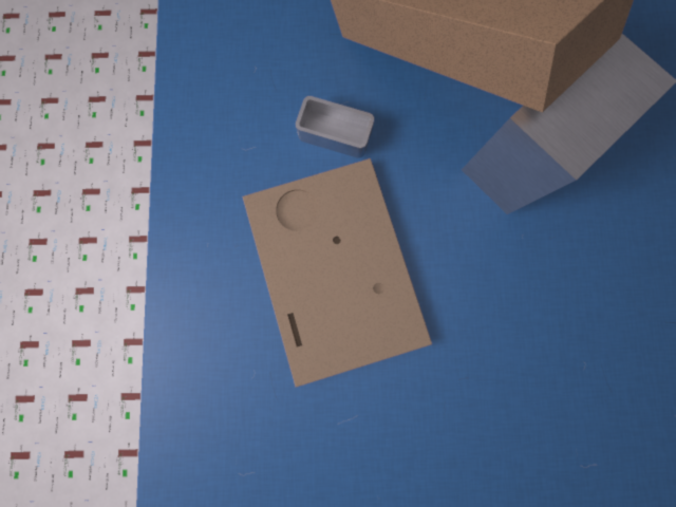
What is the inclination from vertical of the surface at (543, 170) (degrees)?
0
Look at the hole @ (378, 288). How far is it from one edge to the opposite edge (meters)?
0.01
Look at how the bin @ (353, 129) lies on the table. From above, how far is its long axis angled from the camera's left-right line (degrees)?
18
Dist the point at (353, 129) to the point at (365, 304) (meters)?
0.17
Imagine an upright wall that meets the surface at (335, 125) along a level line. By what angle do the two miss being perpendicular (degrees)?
1
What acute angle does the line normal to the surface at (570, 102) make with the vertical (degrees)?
0
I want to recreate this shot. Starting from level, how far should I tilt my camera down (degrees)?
83
